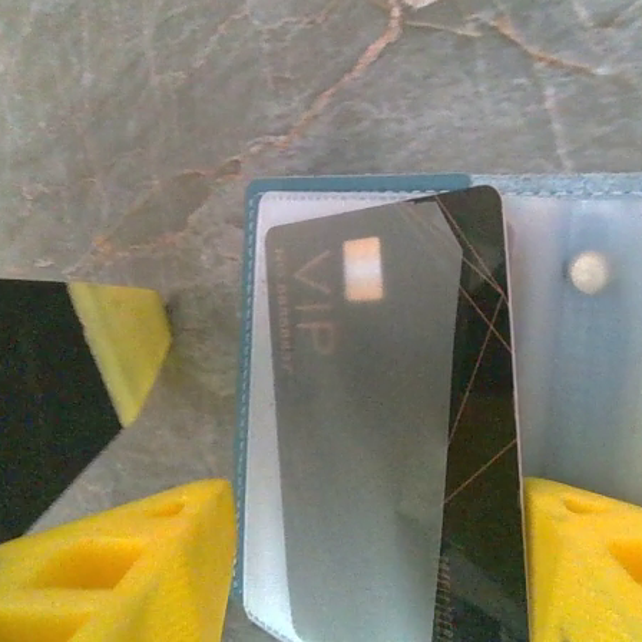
Which side, right or left, should the arm veer to deliberately nudge the snap at (591, 271)? Right
In the camera's image, would moving the dark VIP card at (380, 413) straight to the left head it toward the snap at (591, 271)? No
